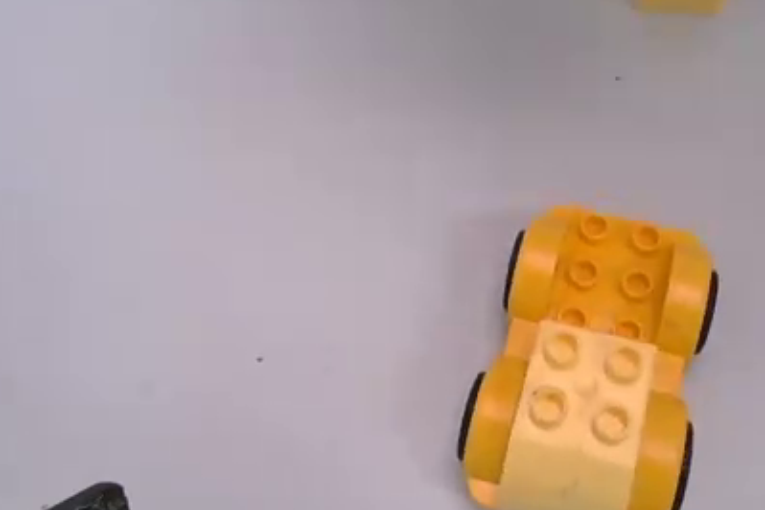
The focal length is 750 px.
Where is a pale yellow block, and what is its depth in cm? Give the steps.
Location: (574, 447)
Edges: (517, 415), (640, 444)
Apparent size = sqrt((640 - 517)^2 + (444 - 415)^2) = 126 px
True size ≈ 3.1 cm
Distance = focal length * true size / apparent size = 750 * 3.1 / 126 = 18.5 cm
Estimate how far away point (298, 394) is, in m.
0.231
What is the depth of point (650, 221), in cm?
25.4
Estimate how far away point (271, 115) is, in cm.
28.2
